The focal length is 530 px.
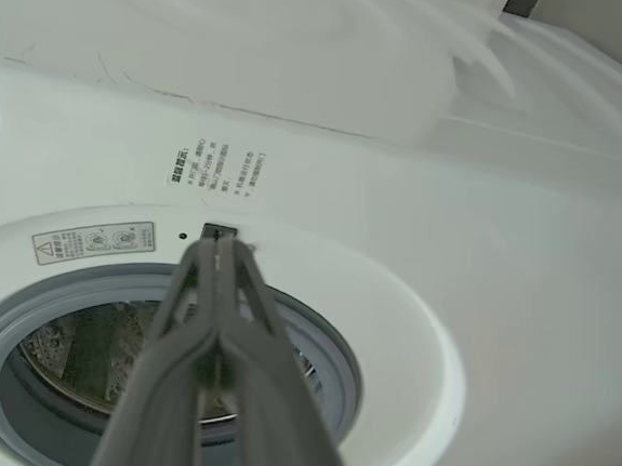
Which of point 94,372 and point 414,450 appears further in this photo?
point 94,372

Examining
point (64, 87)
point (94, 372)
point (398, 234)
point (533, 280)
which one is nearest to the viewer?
point (64, 87)

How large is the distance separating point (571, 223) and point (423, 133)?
109 mm

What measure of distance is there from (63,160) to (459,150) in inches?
8.73

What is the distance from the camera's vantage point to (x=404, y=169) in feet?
1.02

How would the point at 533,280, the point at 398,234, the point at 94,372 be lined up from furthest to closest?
1. the point at 94,372
2. the point at 533,280
3. the point at 398,234

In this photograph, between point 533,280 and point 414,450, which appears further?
point 414,450

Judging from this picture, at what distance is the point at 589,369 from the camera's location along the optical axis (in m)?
0.46

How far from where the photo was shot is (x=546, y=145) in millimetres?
379

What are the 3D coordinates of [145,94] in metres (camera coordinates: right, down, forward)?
(-0.084, -0.071, 0.261)

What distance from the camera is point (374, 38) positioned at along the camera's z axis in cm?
47.8

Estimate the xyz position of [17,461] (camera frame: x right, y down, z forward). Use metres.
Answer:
(-0.292, 0.231, 0.495)

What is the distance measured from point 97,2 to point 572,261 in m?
0.35

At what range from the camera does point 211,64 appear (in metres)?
0.31

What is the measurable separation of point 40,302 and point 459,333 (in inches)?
11.85

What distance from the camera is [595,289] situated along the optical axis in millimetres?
398

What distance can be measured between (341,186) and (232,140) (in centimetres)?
6.9

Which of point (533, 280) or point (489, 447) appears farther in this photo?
point (489, 447)

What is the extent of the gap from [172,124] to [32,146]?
77mm

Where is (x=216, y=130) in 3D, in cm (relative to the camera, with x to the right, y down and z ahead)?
(-5.0, -5.5, 27.8)

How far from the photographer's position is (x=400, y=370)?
1.523 ft

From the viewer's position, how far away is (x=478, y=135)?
353 millimetres

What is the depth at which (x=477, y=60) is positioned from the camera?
1.740 ft
